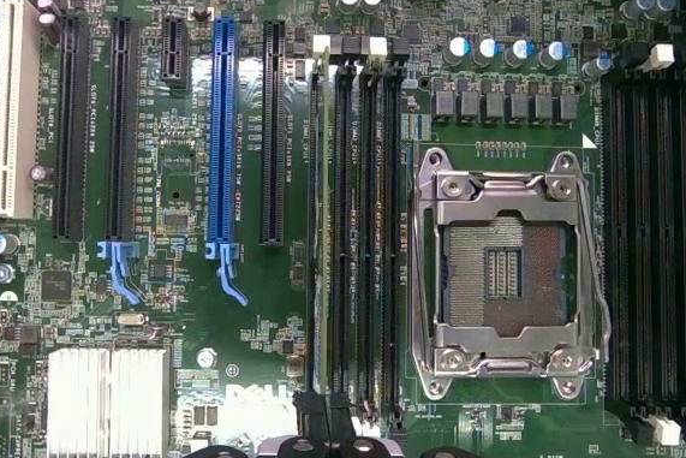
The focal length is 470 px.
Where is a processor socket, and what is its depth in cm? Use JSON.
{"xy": [506, 263], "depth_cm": 19.4}
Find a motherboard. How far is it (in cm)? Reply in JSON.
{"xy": [163, 299], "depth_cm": 19.1}
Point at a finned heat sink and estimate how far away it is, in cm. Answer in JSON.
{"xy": [107, 402], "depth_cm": 18.1}
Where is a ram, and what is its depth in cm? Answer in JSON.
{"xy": [326, 227], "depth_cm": 19.1}
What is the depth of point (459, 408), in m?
0.19
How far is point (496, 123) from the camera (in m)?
0.20
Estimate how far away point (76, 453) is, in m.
0.18
